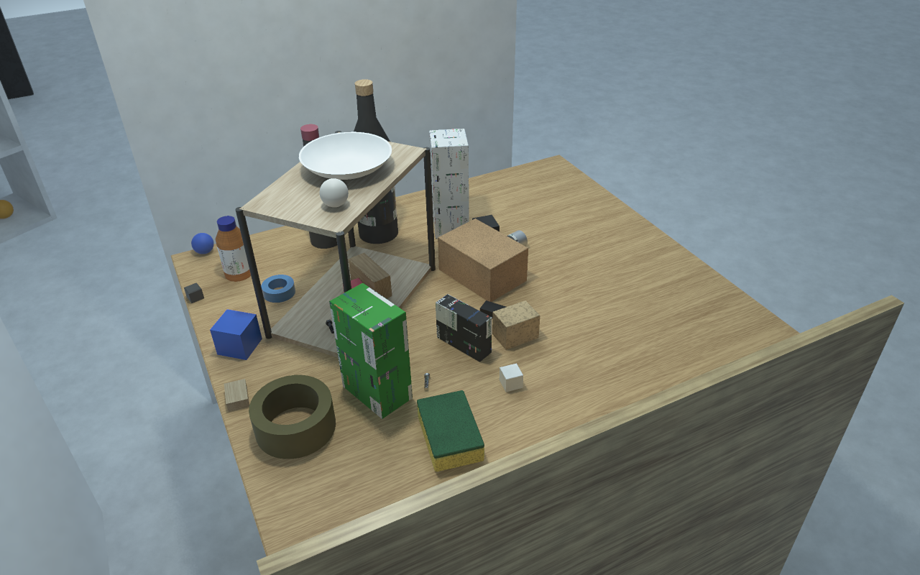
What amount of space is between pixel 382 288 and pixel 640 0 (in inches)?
163.08

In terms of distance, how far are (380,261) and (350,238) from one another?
0.079 m

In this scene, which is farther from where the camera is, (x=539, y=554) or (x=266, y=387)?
(x=266, y=387)

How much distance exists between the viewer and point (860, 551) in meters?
1.514

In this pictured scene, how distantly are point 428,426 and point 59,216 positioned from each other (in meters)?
2.248

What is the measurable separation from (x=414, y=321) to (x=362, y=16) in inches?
27.95

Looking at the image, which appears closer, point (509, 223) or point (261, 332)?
point (261, 332)

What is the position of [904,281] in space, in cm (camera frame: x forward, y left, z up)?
(225.2, -138.9, 1.9)

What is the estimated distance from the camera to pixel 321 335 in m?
1.144

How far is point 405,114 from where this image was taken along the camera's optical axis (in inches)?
65.85

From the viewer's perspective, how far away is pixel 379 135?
49.36 inches

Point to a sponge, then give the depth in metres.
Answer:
[450,430], 0.951 metres

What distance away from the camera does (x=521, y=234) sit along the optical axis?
4.350ft

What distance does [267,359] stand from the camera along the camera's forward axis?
1.116 meters

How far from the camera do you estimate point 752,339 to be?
3.722ft

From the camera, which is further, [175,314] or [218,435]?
[175,314]

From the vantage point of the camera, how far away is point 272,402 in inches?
39.49

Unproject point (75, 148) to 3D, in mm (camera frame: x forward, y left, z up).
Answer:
(3082, 1646, 595)
